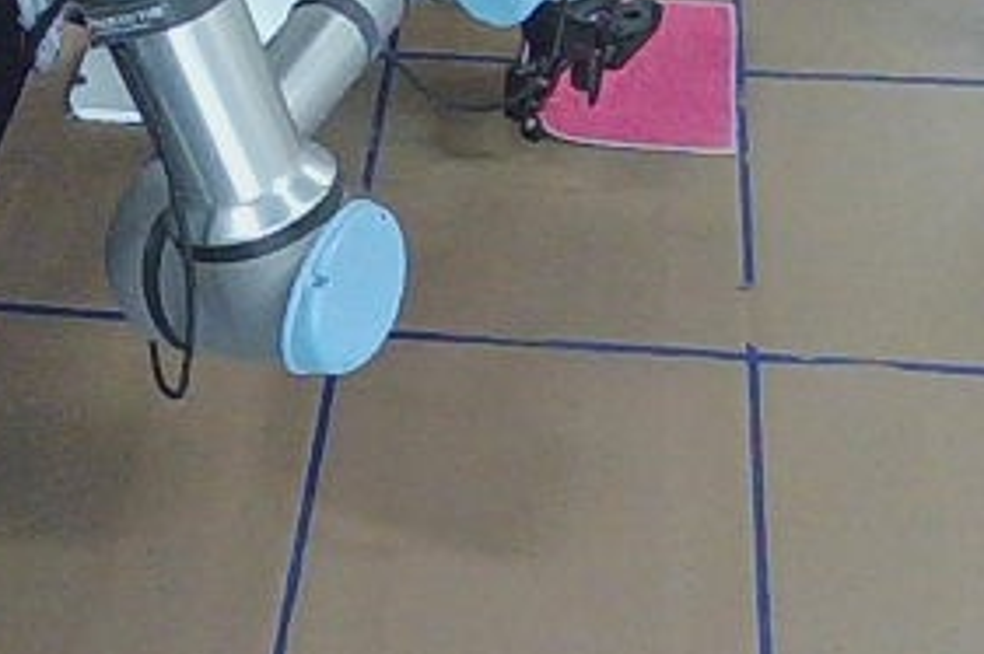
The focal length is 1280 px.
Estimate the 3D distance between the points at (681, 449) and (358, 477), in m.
0.294
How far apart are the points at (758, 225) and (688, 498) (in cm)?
33.7
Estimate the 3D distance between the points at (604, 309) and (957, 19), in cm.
61.3
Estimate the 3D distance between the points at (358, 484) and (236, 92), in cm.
47.4
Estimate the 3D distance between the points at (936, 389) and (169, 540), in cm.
71.7
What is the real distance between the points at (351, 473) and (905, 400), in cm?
52.0
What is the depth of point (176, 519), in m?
1.132
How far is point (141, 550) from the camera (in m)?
1.116
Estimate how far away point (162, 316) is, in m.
0.878
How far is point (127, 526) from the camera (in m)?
1.128
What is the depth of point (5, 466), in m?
1.162
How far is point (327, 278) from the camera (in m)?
0.809
